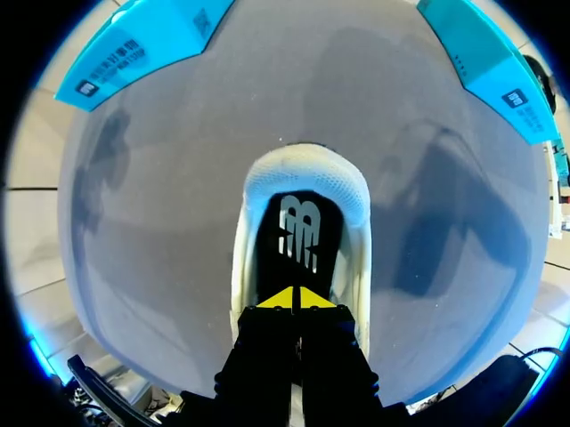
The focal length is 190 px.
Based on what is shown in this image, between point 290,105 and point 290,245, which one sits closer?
point 290,245

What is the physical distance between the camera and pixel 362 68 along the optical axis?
160 millimetres

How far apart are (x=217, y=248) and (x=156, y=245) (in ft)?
0.292

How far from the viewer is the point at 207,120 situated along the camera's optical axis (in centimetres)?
16.7

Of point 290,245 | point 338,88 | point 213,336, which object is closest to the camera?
point 290,245

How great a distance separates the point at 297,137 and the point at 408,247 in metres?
0.160

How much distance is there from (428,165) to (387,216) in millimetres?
81

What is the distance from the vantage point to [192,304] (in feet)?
0.595

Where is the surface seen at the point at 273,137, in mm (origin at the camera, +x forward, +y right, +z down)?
(168, -22, -79)

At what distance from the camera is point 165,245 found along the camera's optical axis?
0.581ft

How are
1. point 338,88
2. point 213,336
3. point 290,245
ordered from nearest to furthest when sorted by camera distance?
point 290,245 < point 338,88 < point 213,336

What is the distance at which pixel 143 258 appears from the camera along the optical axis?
179 mm

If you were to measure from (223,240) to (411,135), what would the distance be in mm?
231

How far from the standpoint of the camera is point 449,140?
0.163 meters

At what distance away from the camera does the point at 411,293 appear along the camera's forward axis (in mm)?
176

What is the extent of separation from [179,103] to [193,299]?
0.239 m

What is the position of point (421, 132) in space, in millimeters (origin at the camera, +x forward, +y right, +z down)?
(164, 143, -100)

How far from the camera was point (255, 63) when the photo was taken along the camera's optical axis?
161mm

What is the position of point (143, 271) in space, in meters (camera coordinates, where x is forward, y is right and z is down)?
(0.180, -0.204, 0.070)

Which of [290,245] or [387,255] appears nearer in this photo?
[290,245]

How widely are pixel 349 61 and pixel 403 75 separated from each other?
7.3cm

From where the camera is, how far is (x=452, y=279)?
17.5 cm
